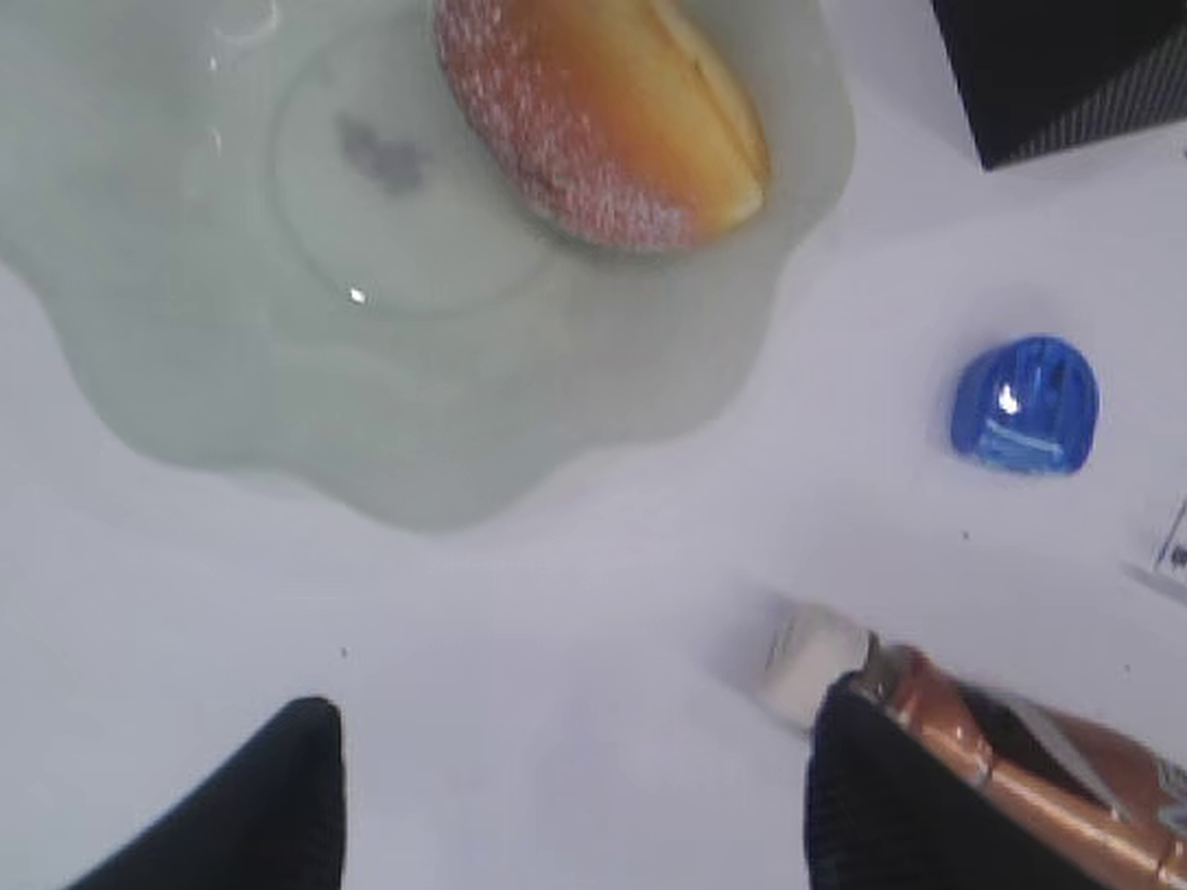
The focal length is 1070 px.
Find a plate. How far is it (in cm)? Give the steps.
Pixel: (289, 274)
Endpoints: (7, 264), (783, 264)
Apparent span = 783 - 7 = 776 px
Real span ~ 20.9 cm
Distance = focal length * real span / apparent span = 1070 * 20.9 / 776 = 28.8 cm
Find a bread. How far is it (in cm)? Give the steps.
Pixel: (606, 108)
Endpoints: (473, 125), (759, 125)
Apparent span = 759 - 473 = 286 px
Real span ~ 6.9 cm
Distance = focal length * real span / apparent span = 1070 * 6.9 / 286 = 25.8 cm
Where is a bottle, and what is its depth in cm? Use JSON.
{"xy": [1135, 821], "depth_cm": 26.5}
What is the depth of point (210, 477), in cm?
30.5
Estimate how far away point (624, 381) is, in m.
0.316
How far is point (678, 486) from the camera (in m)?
0.316
